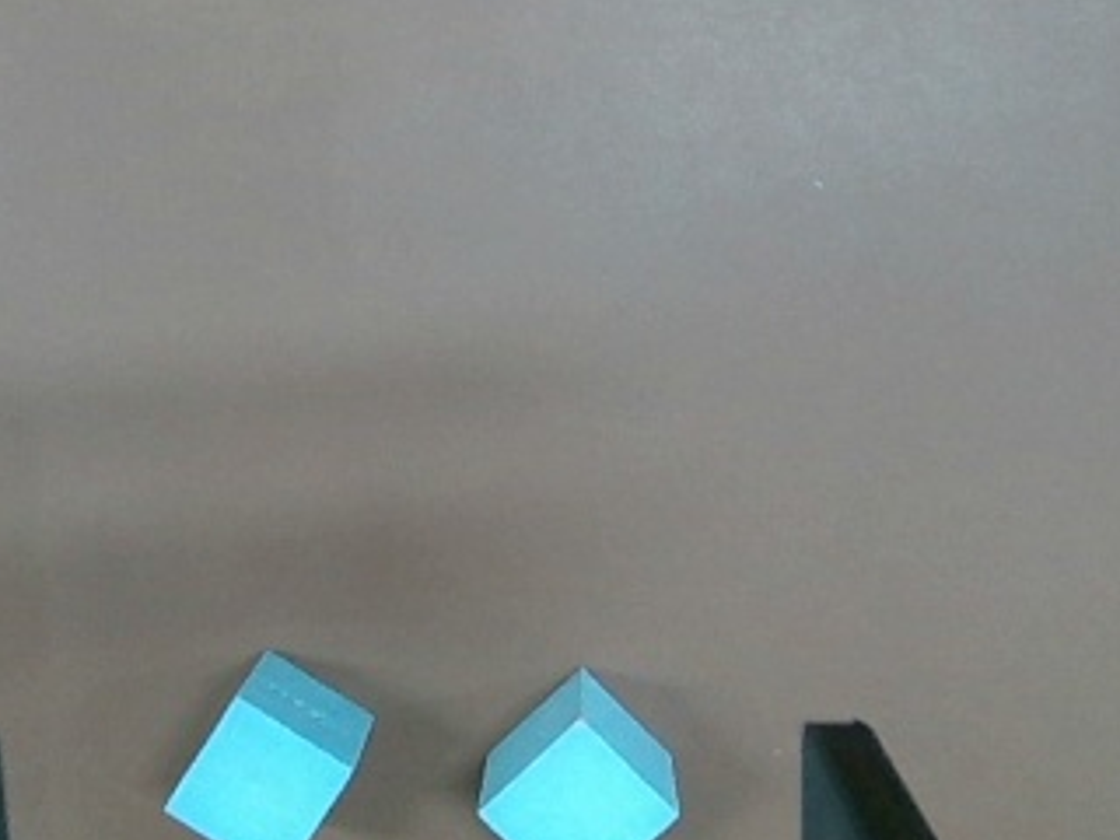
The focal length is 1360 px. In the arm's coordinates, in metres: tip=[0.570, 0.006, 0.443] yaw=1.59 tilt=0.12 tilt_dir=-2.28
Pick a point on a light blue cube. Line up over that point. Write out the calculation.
Light blue cube: at (285, 750)
Where the gripper would land: (551, 345)
Offset right in the picture ≈ -0.111 m
Offset up in the picture ≈ -0.164 m
Picture right, in the arm's axes = (cos(yaw), sin(yaw)) = (cos(1.59), sin(1.59)) = (-0.019, 1.000)
Picture up, in the arm's axes = (-sin(yaw), cos(yaw)) = (-1.000, -0.019)
Move = offset right × picture right + offset up × picture up = -0.111 × (-0.019, 1.000) + (-0.164) × (-1.000, -0.019) = (0.166, -0.108) m
Goal = tip + move = (0.570, 0.006) + (0.166, -0.108) = (0.736, -0.102) m
Length of the move = √(0.166² + (-0.108)²) = 0.198 m
Lined up before moving (within 0.02 m)? 0.198 ≥ 0.02, so no
